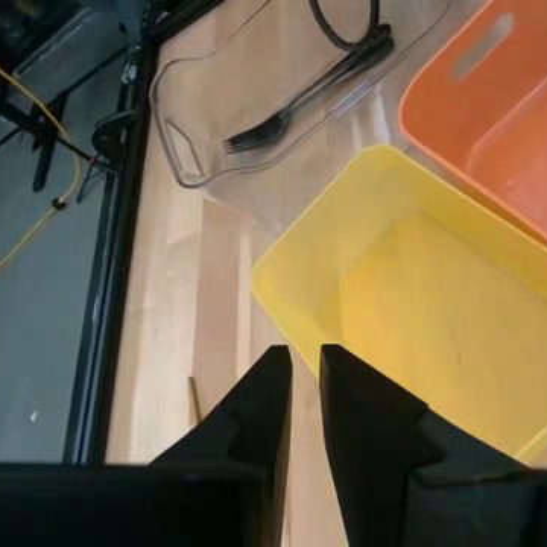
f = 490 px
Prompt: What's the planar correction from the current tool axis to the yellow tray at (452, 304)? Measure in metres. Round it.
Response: 0.11 right; 0.07 down

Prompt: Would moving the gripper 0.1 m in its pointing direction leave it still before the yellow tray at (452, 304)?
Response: yep

